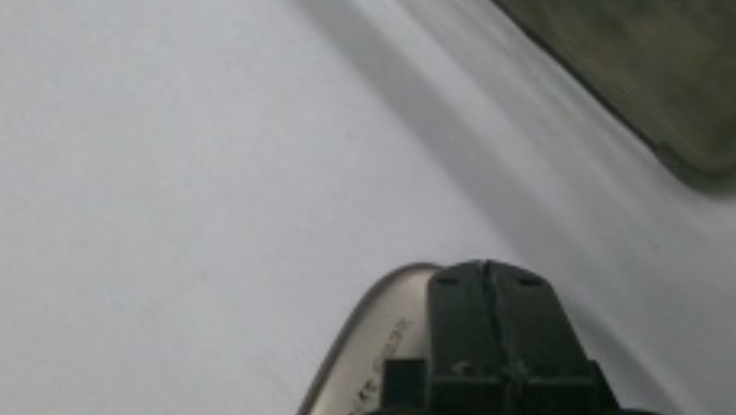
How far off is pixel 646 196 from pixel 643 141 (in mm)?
10

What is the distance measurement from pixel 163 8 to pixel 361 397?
0.096m

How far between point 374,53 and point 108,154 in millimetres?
53

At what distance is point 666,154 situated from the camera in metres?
0.118

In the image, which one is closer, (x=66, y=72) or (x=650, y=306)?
(x=650, y=306)

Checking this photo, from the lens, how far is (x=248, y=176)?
12.9 centimetres

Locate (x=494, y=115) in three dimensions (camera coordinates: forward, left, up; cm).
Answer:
(12.8, -2.3, 1.7)

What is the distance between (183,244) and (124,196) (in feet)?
0.051

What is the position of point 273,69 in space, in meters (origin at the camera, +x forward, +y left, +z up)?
(0.138, 0.018, 0.026)

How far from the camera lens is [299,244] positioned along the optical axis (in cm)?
12.2

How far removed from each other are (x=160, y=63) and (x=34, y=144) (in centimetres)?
2.8

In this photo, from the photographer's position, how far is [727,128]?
0.336 feet

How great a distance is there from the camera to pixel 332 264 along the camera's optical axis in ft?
0.393

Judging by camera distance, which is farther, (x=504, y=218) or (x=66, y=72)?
(x=66, y=72)

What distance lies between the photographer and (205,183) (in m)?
0.130

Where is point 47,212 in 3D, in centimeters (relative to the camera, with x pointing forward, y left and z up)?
(13.1, 5.8, -0.1)

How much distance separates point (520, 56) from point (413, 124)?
0.024 meters

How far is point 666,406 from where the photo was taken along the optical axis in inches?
4.05

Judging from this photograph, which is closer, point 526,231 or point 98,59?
point 526,231

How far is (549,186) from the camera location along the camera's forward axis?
121mm

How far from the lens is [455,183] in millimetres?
123
